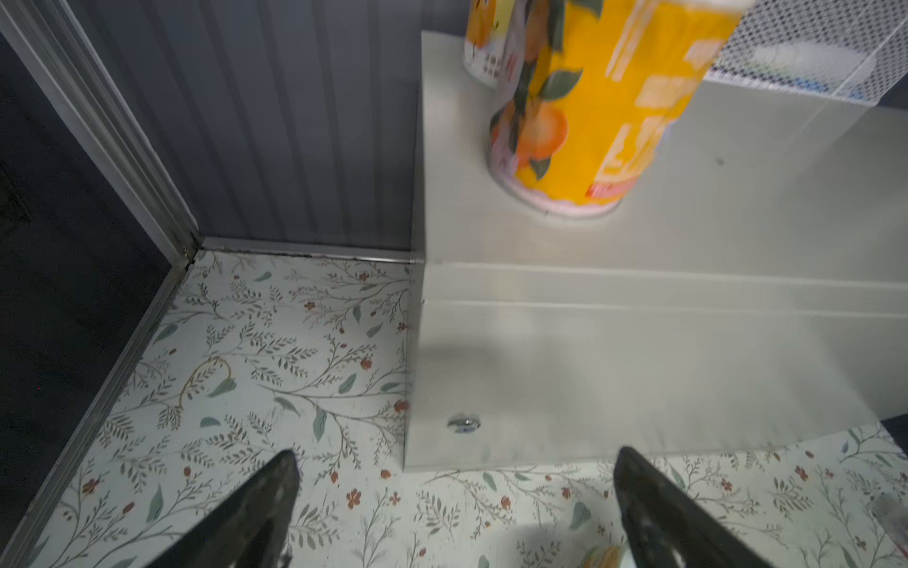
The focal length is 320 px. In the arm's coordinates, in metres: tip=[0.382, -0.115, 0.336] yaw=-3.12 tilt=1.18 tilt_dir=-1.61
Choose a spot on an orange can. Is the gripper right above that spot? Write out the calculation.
Orange can: pixel (589, 123)
Where the gripper would land: (407, 546)
Gap right in the picture ≈ 0.034 m
Gap up in the picture ≈ 0.076 m
Picture right, in the arm's axes = (cos(yaw), sin(yaw)) = (cos(-3.12), sin(-3.12)) = (-1.000, -0.022)
Picture up, in the arm's axes = (-sin(yaw), cos(yaw)) = (0.022, -1.000)
Move = gap right × picture right + gap up × picture up = 0.034 × (-1.000, -0.022) + 0.076 × (0.022, -1.000) = (-0.032, -0.077) m
Goal = tip + move = (0.382, -0.115) + (-0.032, -0.077) = (0.350, -0.192) m
Distance to move = √((-0.032)² + (-0.077)²) = 0.083 m
Lined up (within 0.02 m)? 0.083 ≥ 0.02, so no
